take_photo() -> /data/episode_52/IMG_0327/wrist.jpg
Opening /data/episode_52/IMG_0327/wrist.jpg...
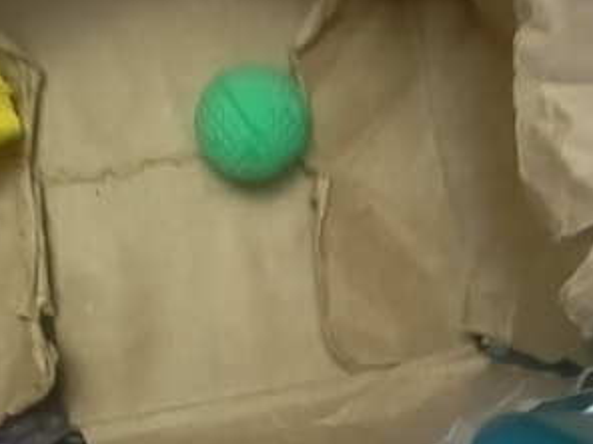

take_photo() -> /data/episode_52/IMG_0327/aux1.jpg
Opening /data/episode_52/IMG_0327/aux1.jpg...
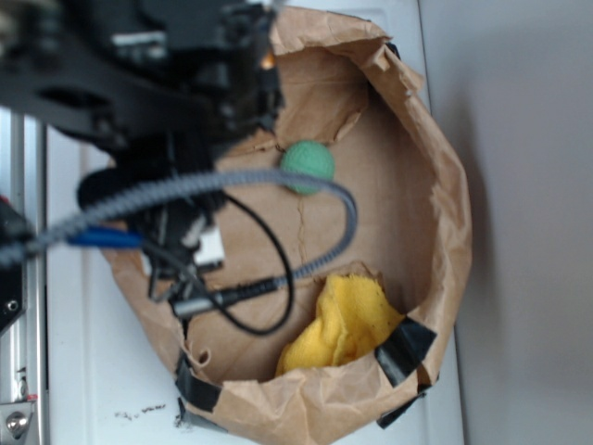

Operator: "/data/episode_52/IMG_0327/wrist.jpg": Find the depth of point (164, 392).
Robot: 9.9 in
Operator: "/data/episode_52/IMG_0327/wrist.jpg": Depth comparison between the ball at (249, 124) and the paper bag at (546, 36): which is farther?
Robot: The ball
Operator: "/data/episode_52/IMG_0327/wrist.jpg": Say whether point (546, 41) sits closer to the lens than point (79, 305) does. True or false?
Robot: True
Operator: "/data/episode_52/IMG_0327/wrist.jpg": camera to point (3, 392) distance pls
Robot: 9.3 in
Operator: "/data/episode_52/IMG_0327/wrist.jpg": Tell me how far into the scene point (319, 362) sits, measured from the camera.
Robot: 10.4 in
